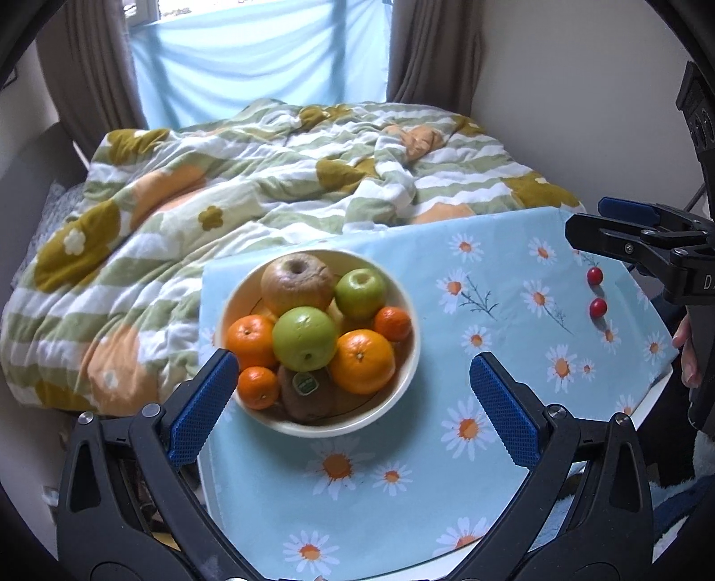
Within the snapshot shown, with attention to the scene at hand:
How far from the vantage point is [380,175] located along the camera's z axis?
2.212ft

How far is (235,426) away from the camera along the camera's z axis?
0.219 meters

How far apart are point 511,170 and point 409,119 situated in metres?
0.493

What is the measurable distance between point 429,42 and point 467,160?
725 millimetres

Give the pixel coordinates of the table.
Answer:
[447,514]

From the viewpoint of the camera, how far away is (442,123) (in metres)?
0.956

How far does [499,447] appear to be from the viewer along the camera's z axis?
8.27 inches

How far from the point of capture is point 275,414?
0.687ft

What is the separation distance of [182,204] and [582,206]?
3.595 feet

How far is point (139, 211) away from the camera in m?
0.561

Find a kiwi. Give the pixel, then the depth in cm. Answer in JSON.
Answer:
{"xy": [309, 393], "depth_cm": 20.7}

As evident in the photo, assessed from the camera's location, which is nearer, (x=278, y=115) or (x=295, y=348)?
(x=295, y=348)

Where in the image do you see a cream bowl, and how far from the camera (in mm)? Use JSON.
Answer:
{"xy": [405, 376], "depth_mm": 228}

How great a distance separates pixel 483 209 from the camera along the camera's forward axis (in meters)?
0.633

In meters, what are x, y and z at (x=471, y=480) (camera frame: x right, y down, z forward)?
(0.111, 0.199, 0.192)

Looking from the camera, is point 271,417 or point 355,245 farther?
point 355,245

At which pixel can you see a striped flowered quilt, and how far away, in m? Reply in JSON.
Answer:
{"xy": [268, 179], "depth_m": 0.668}

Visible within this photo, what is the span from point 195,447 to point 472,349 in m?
0.280

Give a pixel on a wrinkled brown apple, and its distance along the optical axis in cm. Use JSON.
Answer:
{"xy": [297, 284], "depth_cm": 23.8}

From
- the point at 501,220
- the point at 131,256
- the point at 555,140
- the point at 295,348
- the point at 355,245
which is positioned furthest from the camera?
the point at 555,140

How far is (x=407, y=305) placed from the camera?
0.879 ft

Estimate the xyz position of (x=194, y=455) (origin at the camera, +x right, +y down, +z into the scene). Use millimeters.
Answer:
(-52, 59, 63)
